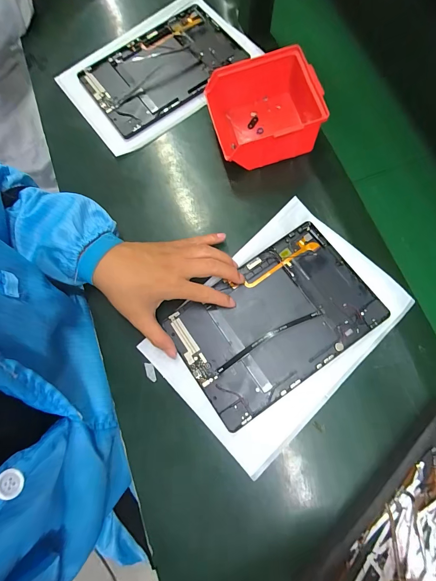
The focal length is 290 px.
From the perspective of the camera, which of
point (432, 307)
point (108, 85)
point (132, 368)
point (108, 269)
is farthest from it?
point (432, 307)

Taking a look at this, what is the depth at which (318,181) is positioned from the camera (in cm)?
40.7

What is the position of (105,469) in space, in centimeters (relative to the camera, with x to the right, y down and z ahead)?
(-14.2, 22.6, 36.7)

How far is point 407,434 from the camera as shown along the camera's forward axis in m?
0.329

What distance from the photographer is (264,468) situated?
12.60 inches

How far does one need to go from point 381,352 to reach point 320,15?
0.664m

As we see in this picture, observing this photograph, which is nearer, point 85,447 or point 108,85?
point 85,447

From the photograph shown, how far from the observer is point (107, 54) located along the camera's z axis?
0.453m

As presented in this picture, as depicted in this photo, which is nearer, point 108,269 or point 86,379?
point 108,269

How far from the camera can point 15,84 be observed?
0.606 metres

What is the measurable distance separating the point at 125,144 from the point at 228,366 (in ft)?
1.135

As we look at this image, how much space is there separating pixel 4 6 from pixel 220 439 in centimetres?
69.3

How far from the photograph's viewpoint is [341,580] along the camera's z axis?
287 mm

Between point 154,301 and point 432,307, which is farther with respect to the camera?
point 432,307

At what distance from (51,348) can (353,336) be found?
341mm

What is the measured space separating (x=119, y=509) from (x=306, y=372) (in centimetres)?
36.1

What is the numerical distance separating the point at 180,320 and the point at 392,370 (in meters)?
0.261

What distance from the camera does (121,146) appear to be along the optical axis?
1.382ft

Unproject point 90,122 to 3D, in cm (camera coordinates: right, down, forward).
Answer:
(-19.5, -25.6, 44.2)

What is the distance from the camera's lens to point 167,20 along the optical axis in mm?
467

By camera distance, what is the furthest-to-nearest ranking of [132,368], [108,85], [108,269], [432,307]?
[432,307]
[108,85]
[132,368]
[108,269]

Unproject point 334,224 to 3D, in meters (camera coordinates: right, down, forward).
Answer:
(0.155, -0.088, 0.385)

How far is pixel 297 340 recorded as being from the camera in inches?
13.90
